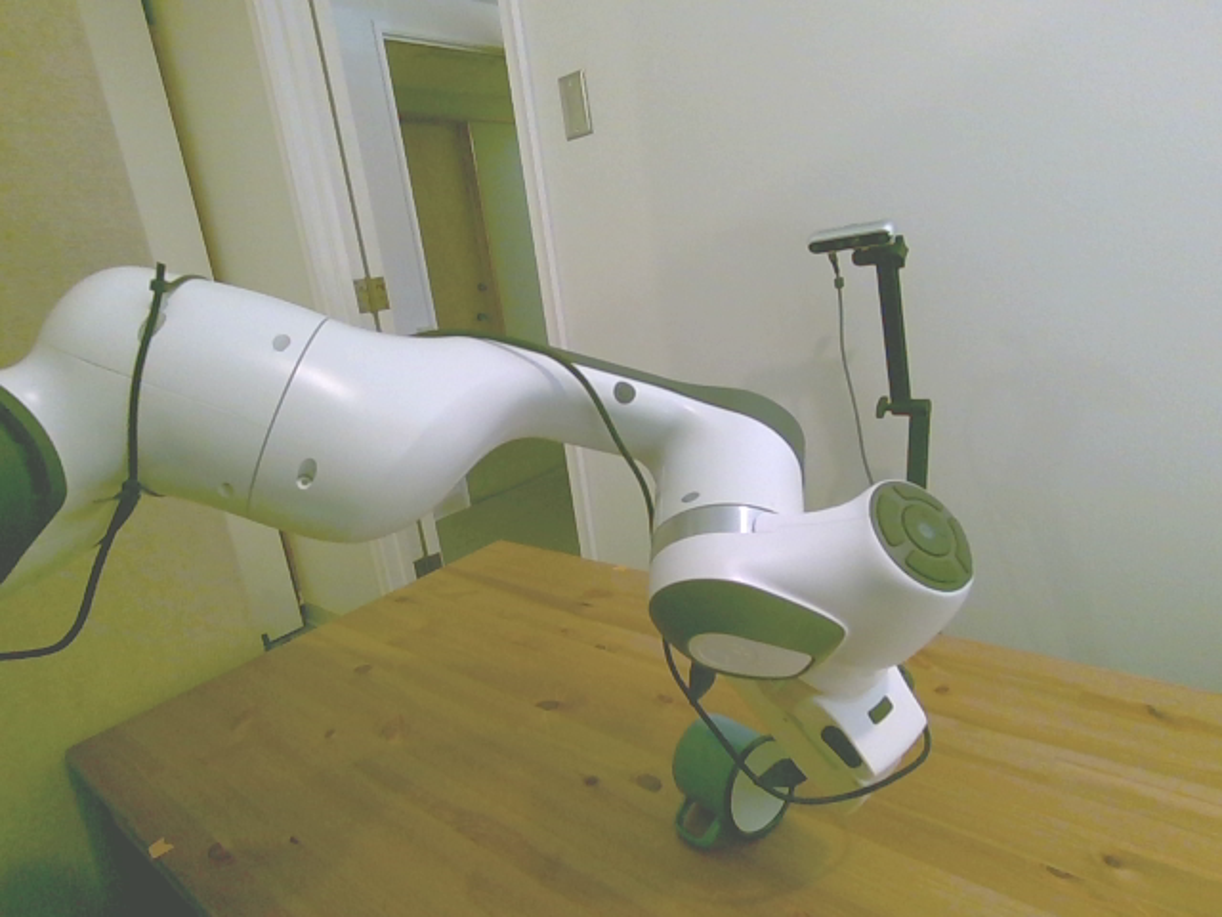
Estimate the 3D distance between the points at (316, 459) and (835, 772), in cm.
41.5
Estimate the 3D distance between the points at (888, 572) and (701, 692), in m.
0.311
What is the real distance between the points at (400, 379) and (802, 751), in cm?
40.2
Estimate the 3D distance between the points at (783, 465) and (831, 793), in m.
0.259
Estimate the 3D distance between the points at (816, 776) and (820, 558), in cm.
23.9
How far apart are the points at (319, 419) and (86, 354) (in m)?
0.095
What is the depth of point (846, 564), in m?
0.394
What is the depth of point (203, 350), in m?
0.320
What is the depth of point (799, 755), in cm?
55.8
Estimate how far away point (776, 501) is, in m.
0.436
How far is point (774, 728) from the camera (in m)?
0.570
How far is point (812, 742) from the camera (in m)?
0.538
